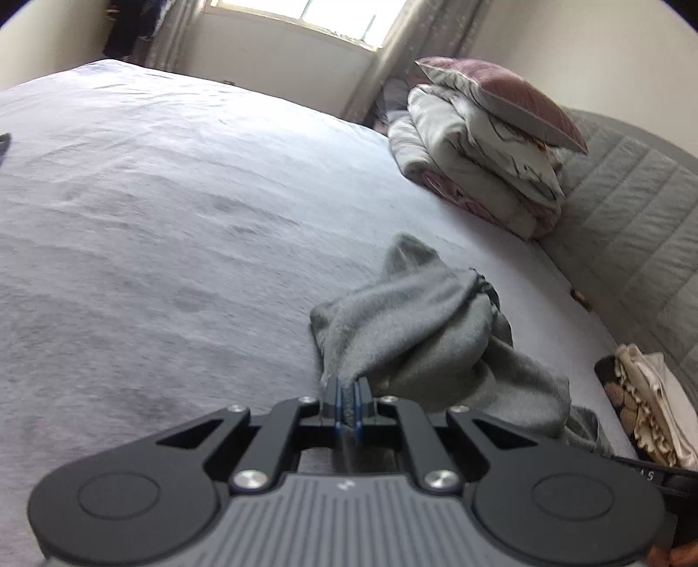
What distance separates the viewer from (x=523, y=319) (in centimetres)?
48.0

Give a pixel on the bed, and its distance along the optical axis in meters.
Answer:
(175, 244), 0.277 meters

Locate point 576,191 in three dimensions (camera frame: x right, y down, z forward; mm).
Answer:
(820, -413, 898)

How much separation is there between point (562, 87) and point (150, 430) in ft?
6.35

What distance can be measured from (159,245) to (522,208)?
3.245 feet

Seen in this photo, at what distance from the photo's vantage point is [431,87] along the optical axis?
1.01 metres

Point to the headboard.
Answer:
(633,227)

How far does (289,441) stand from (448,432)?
0.05m

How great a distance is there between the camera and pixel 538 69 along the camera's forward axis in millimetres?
1269

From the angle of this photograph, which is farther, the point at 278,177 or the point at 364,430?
the point at 278,177

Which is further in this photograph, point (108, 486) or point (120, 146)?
point (120, 146)

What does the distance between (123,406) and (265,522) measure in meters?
0.16

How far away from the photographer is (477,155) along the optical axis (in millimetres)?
757

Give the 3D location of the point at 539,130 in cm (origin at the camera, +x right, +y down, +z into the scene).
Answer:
(53.5, -48.8, 68.6)

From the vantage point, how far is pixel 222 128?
598 mm

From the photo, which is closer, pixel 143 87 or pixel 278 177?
pixel 278 177

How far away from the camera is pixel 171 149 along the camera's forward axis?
43.0 cm

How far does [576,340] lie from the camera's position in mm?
520

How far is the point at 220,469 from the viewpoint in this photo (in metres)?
0.07
